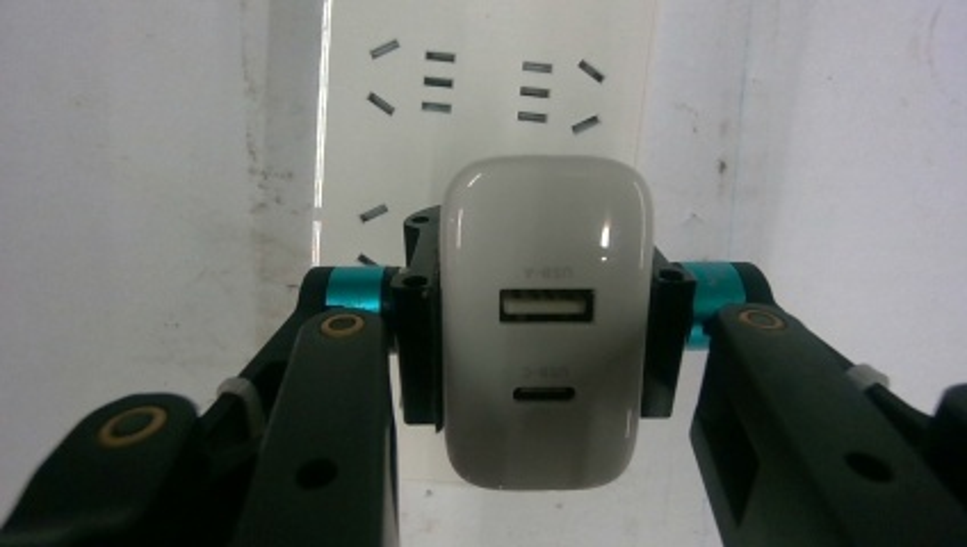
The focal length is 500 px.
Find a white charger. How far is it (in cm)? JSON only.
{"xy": [546, 331], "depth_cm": 7.6}
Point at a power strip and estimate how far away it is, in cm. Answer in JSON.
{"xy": [484, 92], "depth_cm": 12.9}
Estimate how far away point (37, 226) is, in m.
0.158
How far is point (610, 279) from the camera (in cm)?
7.5
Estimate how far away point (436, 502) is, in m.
0.177
